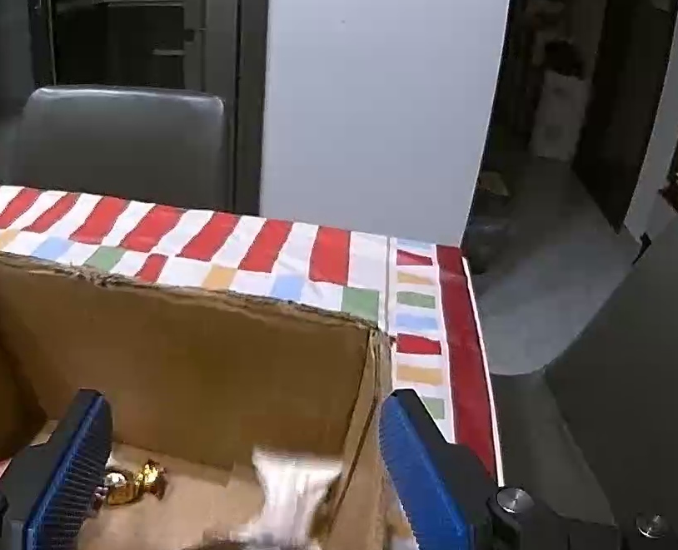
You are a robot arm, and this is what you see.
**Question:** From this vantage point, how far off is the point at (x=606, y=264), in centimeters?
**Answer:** 221.0 centimeters.

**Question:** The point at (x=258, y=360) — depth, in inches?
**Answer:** 10.1 inches.

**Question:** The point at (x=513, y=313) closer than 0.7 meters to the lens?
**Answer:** No.

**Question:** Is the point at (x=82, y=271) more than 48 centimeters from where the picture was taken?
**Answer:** No.

